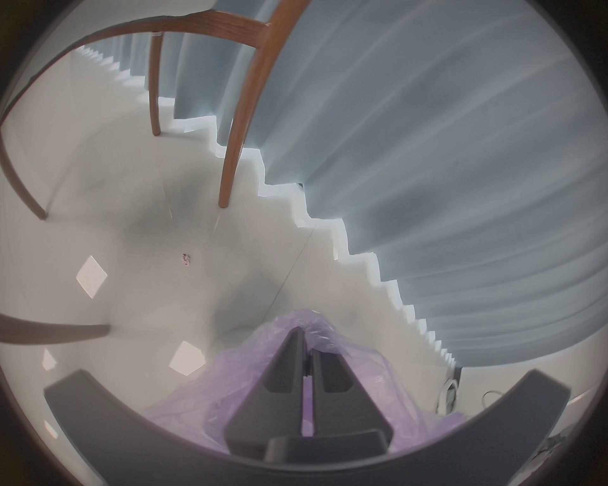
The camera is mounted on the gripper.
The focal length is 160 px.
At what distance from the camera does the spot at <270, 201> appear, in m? It's 0.515 m away.
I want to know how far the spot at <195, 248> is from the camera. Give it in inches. Roughly 13.8 in.
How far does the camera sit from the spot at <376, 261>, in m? The camera is 0.690 m from the spot at <376, 261>.
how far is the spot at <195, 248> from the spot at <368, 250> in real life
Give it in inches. My estimate is 20.0 in.
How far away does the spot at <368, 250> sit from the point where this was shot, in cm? It's 52.5 cm away.
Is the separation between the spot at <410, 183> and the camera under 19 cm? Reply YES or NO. NO.
